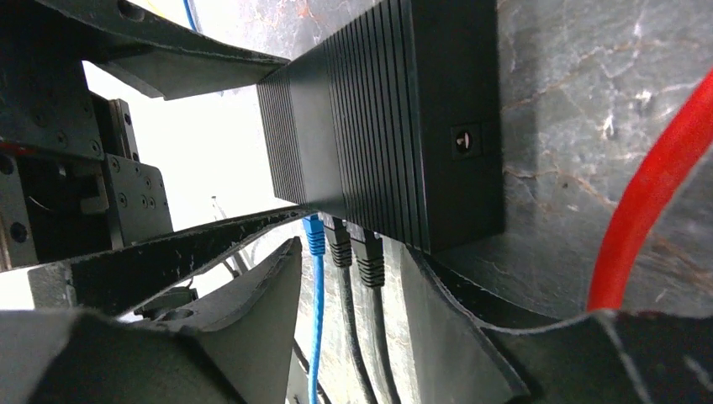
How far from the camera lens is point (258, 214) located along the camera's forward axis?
167 mm

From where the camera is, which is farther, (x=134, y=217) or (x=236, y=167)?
(x=236, y=167)

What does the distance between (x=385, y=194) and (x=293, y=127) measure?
0.074m

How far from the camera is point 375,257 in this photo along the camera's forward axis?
0.158m

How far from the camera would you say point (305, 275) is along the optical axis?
0.958 feet

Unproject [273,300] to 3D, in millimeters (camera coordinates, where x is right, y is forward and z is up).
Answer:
(-21, 92, -25)

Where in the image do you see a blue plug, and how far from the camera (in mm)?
(314, 236), 201 mm

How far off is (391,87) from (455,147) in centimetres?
2.3

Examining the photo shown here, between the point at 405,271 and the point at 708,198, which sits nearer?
the point at 708,198

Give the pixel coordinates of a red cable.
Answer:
(656, 194)

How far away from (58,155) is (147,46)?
0.052 metres

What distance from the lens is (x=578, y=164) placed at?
8.4 centimetres

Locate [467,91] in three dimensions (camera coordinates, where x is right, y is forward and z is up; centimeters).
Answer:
(2.9, 9.2, 2.9)

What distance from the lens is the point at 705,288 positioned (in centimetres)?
6.8

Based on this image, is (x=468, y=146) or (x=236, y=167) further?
(x=236, y=167)

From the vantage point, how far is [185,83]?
0.178 metres

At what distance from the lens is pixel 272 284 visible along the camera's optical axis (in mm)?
94

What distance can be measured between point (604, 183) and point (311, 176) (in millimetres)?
108

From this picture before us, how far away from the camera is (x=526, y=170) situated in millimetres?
96
